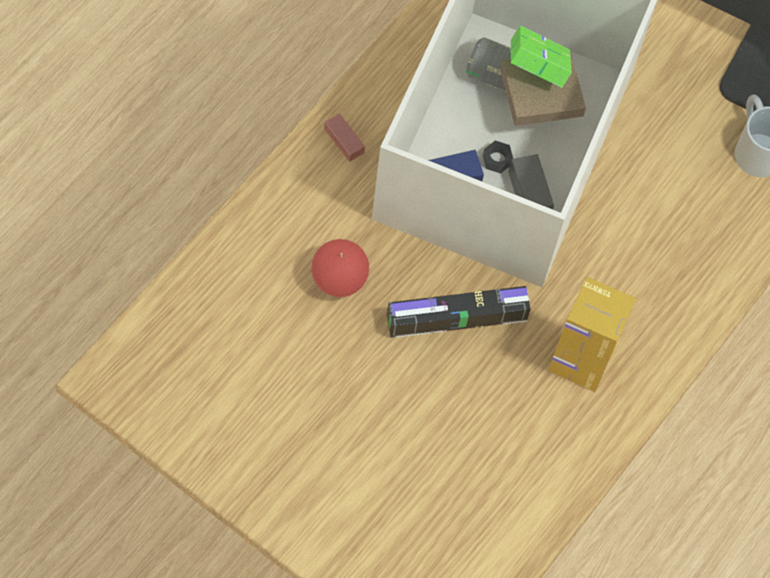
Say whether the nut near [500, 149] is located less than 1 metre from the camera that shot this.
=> No
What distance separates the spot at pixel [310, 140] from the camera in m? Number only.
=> 2.98
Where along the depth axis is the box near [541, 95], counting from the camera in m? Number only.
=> 2.92
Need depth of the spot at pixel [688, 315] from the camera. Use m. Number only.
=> 2.90
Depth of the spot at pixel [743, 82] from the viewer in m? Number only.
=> 3.05
